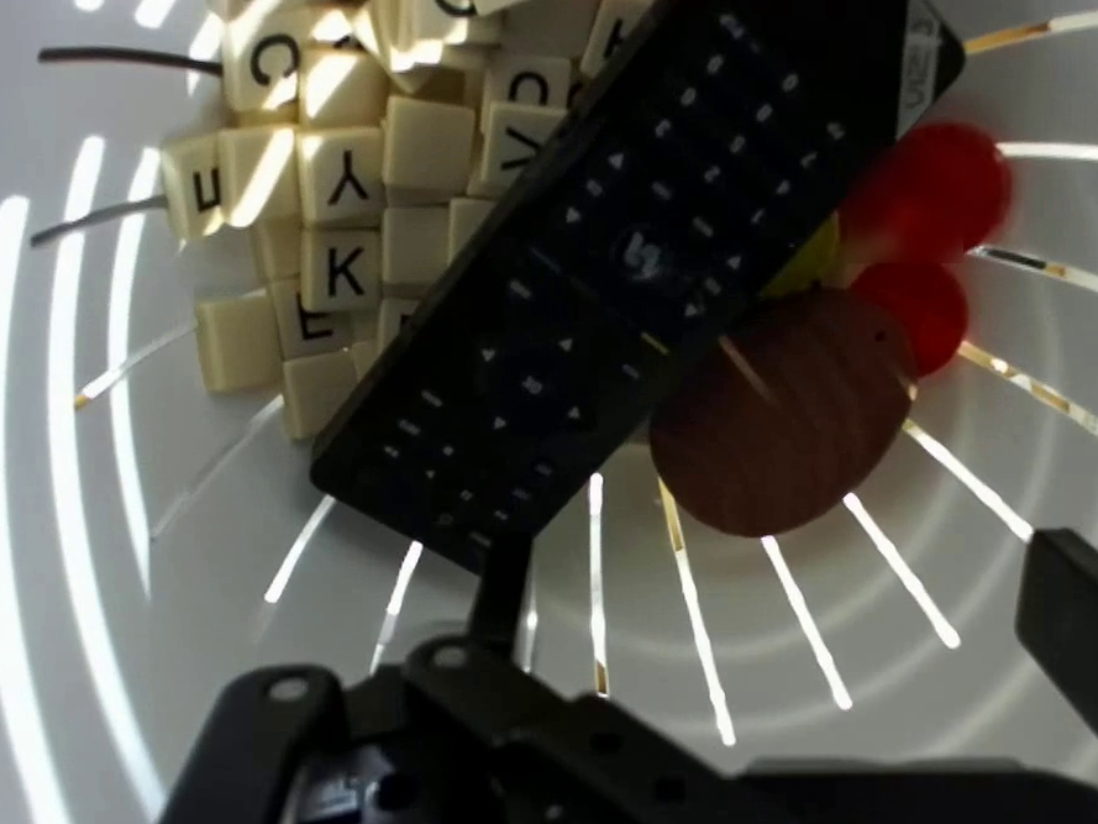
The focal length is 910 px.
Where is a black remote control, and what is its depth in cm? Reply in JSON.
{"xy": [609, 273], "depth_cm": 19.0}
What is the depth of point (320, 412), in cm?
21.0
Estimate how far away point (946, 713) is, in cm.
20.9
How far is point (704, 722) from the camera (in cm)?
22.8
